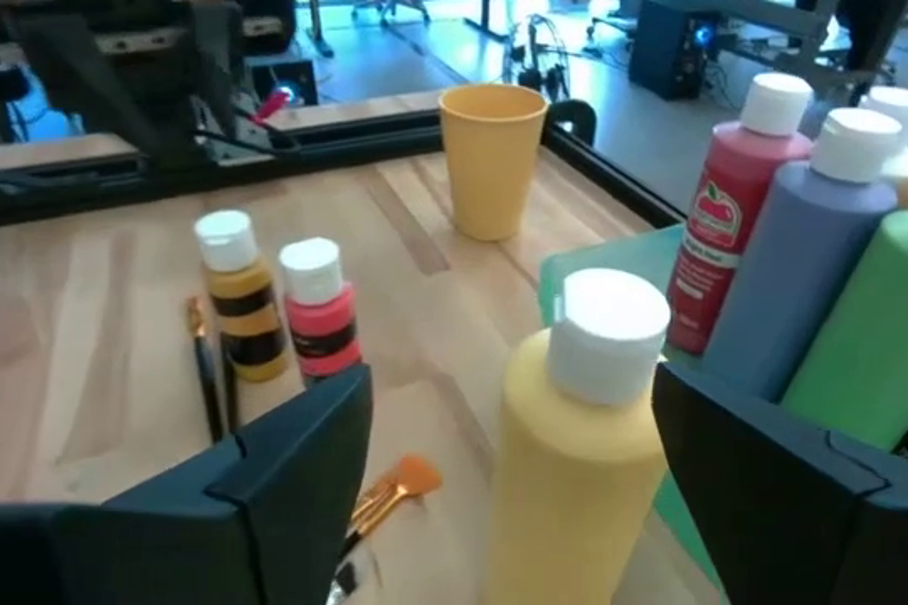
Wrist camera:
1. If the orange cup rolls and bumps the small bottle at x=236, y=268, does the small bottle at x=236, y=268 get pushed left or right as the camera sees it?
Left
2. Horizontally speaking, is the small bottle at x=236, y=268 between the orange cup and the left edge of the image?
Yes
3. Is it correct to say that the yellow bottle at x=580, y=459 sits farther from the camera than the orange cup?
No
